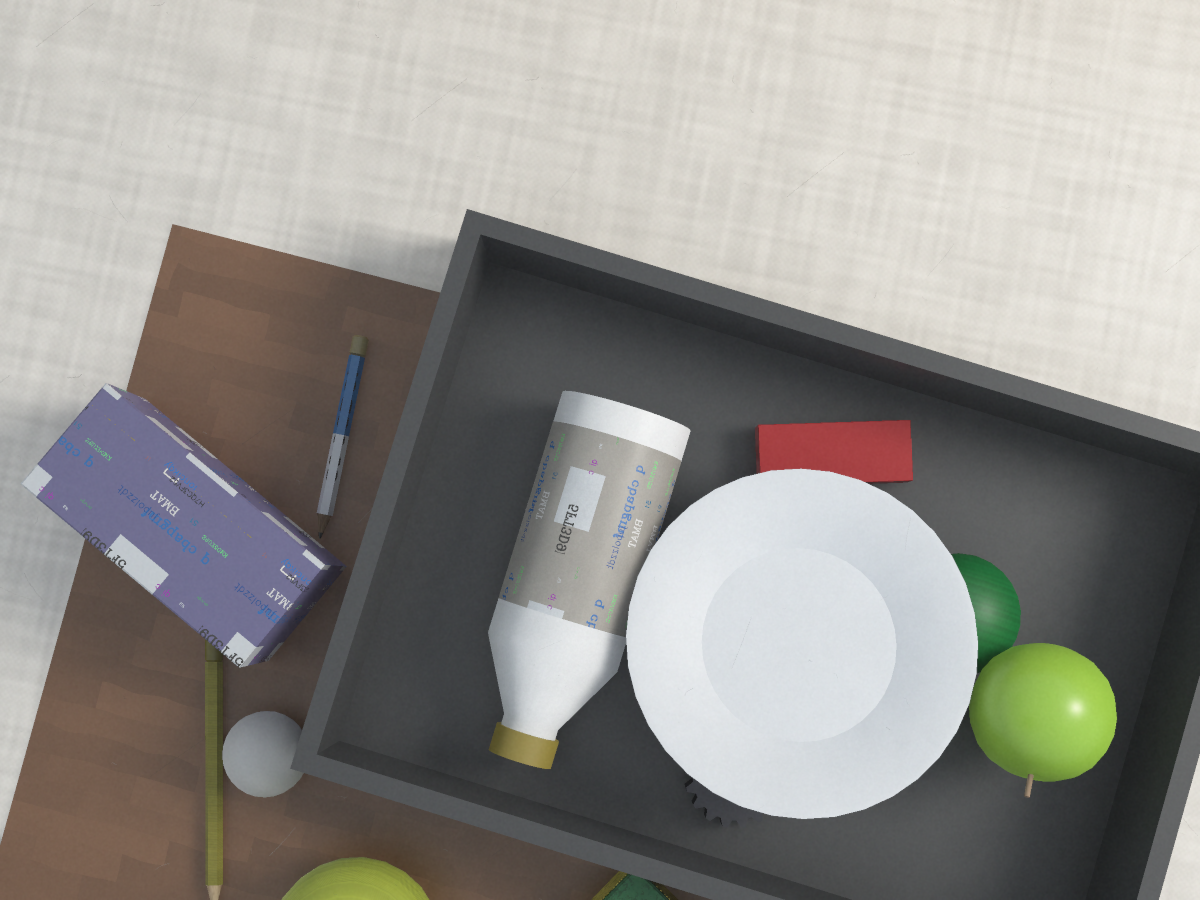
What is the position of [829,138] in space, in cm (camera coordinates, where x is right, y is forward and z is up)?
(11.3, 91.0, 15.3)

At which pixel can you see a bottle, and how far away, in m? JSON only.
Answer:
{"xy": [578, 565], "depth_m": 0.828}

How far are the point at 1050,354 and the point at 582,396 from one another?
23.7 cm

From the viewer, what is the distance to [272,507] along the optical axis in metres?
0.881

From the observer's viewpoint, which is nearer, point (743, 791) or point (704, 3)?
point (743, 791)

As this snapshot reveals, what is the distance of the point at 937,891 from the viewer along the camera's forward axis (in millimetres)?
880

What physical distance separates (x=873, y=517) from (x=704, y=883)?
18.1cm

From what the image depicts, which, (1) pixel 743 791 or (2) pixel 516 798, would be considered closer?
(1) pixel 743 791

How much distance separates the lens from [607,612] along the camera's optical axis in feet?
2.733

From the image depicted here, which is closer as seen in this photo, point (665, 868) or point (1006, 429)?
point (665, 868)

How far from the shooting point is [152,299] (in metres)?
0.903

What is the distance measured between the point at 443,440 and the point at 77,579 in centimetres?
18.9

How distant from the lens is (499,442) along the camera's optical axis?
895mm

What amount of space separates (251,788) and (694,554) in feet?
0.758

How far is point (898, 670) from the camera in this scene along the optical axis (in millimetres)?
836

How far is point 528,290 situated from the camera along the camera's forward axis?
2.954 ft

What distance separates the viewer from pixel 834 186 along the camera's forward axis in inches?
35.77

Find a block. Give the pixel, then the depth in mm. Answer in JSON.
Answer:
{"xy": [839, 449], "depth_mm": 877}

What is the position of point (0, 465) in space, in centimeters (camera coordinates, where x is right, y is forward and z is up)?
(-29.1, 89.8, -0.8)
